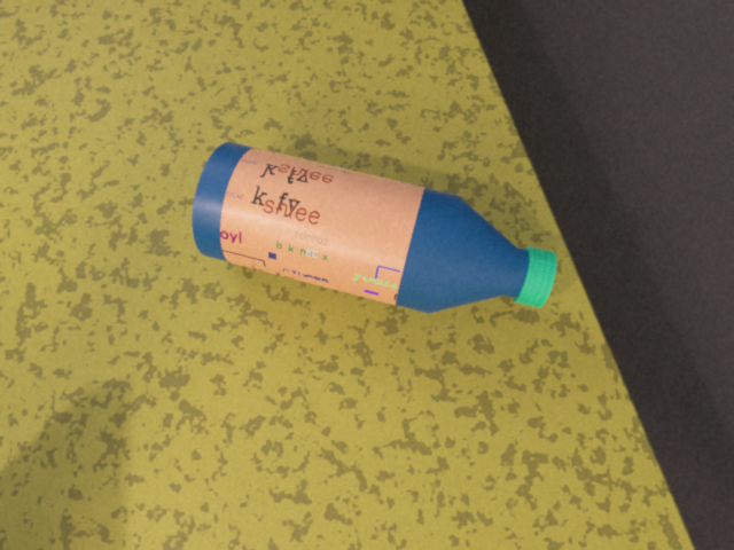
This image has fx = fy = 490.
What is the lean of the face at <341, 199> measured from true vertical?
87°.
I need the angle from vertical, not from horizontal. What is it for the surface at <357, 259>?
45°.
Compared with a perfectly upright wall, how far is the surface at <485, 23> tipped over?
0°.
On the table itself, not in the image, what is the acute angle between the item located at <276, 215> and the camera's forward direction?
74°.
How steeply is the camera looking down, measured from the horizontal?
71°.
